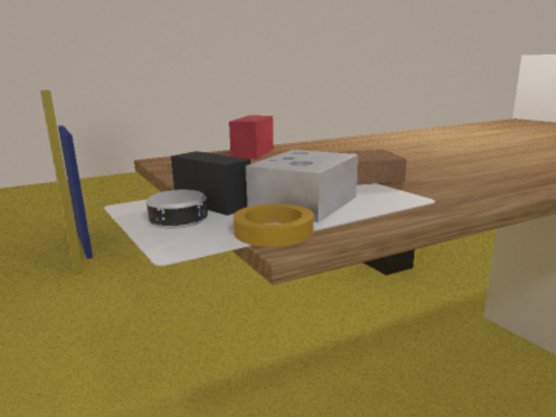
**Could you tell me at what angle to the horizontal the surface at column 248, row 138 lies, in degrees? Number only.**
90

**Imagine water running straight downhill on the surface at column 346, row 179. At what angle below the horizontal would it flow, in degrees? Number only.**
90

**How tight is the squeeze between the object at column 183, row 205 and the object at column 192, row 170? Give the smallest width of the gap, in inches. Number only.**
0.5

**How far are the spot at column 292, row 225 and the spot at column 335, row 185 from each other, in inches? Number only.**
5.8

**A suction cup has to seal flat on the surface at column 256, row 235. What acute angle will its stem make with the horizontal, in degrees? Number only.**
0

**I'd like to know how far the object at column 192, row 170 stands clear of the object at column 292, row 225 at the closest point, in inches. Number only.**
1.9

